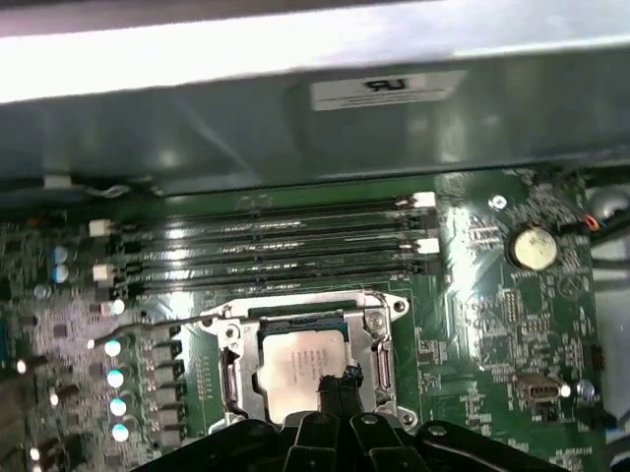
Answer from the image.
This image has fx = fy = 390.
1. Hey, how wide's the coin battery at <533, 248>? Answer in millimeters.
22
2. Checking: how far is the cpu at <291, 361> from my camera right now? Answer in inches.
7.3
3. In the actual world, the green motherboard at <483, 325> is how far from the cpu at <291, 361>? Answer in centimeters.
9.6
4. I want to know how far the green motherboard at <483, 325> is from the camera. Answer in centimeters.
19.2
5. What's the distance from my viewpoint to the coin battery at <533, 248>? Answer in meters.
0.185
